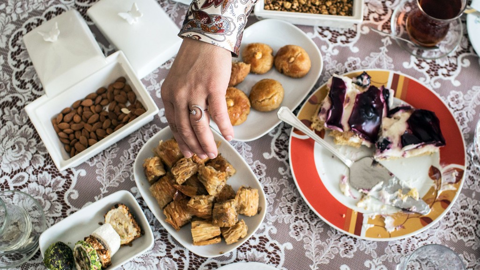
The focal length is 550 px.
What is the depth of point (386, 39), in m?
0.855
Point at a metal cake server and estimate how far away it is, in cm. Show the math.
Pixel: (364, 173)
Opposite edges: (278, 111), (426, 213)
Span in the image = √((426 - 278)² + (213 - 111)²) = 180 px
True span ≈ 25.8 cm
Depth = focal length × true span / span in the image = 550 × 25.8 / 180 = 78.8 cm
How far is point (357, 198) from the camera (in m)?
0.783
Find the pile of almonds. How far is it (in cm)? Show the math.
Pixel: (97, 116)
Opposite edges: (59, 138), (134, 93)
Span in the image = √((134 - 59)² + (138 - 93)²) = 87 px
True span ≈ 12.8 cm
Depth = focal length × true span / span in the image = 550 × 12.8 / 87 = 80.9 cm
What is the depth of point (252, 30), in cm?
83.9
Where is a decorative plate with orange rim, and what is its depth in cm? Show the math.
Pixel: (410, 170)
Opposite edges: (297, 186), (464, 152)
Span in the image = √((464 - 297)² + (186 - 152)²) = 170 px
True span ≈ 24.5 cm
Depth = focal length × true span / span in the image = 550 × 24.5 / 170 = 79.3 cm
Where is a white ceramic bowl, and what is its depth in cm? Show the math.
Pixel: (79, 92)
Opposite edges: (41, 138), (139, 79)
Span in the image = √((139 - 41)² + (138 - 79)²) = 114 px
True span ≈ 16.4 cm
Depth = focal length × true span / span in the image = 550 × 16.4 / 114 = 79.1 cm
